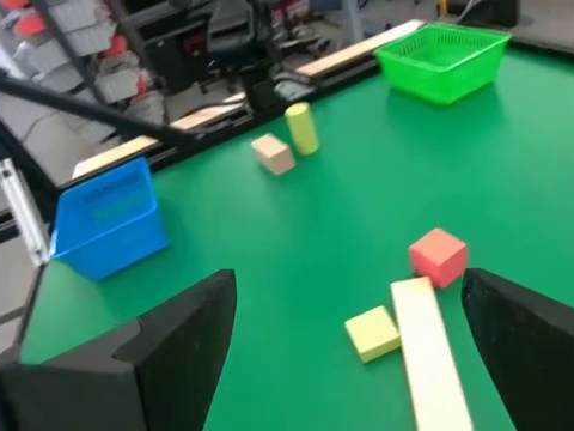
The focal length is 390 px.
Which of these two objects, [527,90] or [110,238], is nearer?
[110,238]

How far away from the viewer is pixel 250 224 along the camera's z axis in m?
0.428

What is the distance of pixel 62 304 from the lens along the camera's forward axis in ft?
1.377

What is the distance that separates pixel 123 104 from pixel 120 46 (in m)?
0.402

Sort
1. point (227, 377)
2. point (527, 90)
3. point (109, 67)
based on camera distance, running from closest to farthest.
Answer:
point (227, 377) → point (527, 90) → point (109, 67)

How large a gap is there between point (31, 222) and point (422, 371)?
50.2cm

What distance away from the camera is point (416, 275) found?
310 mm

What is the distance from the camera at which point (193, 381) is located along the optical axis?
0.078 m

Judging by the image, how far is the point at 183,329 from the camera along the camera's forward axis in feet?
0.238

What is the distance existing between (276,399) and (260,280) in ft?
0.376

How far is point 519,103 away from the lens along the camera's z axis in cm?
44.3

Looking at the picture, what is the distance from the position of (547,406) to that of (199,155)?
0.569m

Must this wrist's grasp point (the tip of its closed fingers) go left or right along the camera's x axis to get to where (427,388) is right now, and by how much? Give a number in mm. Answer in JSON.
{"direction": "right", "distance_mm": 69}

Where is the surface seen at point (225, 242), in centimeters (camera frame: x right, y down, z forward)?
(-6.5, 2.9, 41.7)

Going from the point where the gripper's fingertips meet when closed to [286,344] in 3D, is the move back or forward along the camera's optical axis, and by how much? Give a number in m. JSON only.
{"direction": "forward", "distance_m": 0.192}

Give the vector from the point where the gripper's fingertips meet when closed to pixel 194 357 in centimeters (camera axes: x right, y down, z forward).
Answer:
(-3.6, 0.9, -3.0)

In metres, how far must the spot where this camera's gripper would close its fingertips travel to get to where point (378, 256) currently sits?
0.239

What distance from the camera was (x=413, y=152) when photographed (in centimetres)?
43.4

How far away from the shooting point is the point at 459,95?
48.2 centimetres

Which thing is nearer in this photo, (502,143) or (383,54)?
(502,143)

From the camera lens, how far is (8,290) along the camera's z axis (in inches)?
81.27

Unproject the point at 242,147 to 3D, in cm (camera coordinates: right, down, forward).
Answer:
(-6.5, -9.9, 57.0)

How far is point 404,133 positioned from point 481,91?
0.125 metres

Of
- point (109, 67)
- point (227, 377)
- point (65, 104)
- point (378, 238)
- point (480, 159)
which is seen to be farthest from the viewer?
point (109, 67)

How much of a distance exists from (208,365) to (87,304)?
378 millimetres

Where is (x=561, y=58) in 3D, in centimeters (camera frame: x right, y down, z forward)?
(36.2, -20.8, 48.4)

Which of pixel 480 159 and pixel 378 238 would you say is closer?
pixel 378 238
